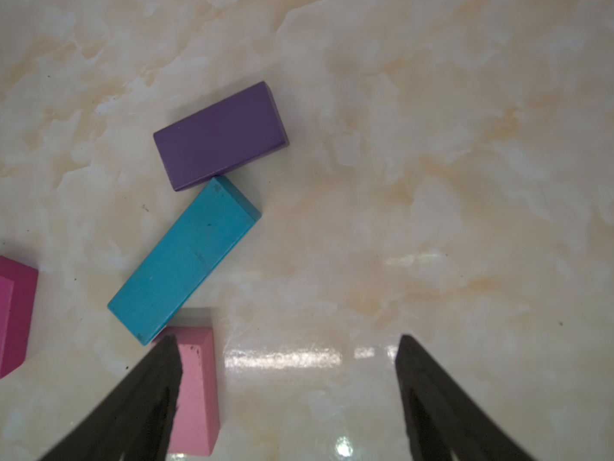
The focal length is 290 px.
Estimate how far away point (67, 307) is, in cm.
17.3
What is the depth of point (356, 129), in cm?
14.5
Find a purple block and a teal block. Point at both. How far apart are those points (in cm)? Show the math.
Purple block: at (230, 132), depth ≈ 13.8 cm
Teal block: at (219, 217), depth ≈ 14.2 cm
Difference in the image plane ≈ 3.8 cm
Depth difference = 14.2 − 13.8 = 0.4 cm
Distance = √(difference in the image plane² + depth difference²) = √(3.8² + 0.4²) = 3.8 cm
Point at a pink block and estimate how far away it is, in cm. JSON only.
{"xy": [1, 280], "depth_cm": 16.0}
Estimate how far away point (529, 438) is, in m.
0.15
